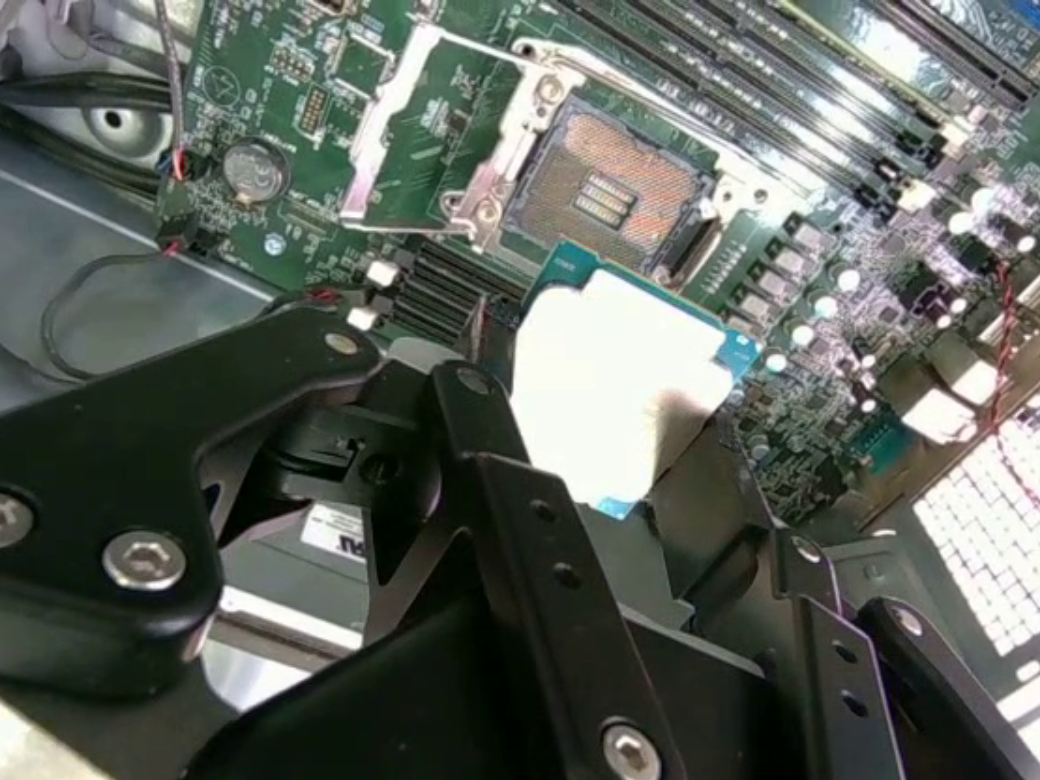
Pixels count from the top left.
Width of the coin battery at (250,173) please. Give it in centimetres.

about 2.2cm

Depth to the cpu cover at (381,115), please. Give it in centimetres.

about 19.9cm

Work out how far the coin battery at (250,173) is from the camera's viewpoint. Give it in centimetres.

about 25.8cm

